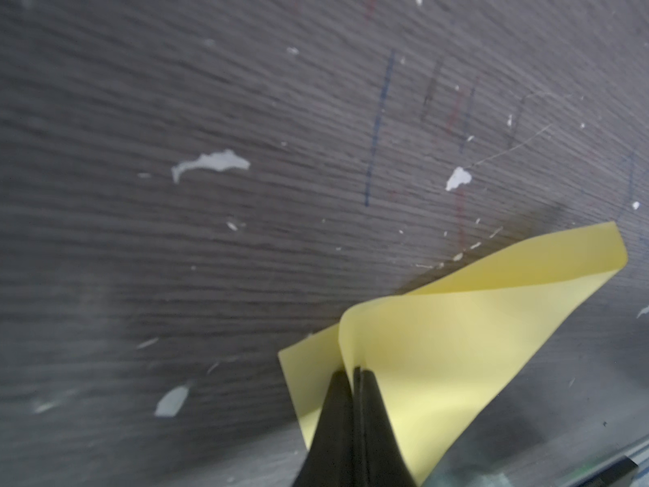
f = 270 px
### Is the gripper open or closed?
Closed, or very nearly so.

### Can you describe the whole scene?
A dark gripper reaches in from the bottom edge, with its tips at a curled, folded yellow sheet. The sheet rests on a grey wood-grain surface marked with pale chips, scratches and faint blue and red lines. Part of a clear and black object shows in the bottom right corner.

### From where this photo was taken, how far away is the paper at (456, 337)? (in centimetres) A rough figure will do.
approximately 11 centimeters

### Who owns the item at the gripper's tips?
The photo doesn't show who owns it, so I can't tell.

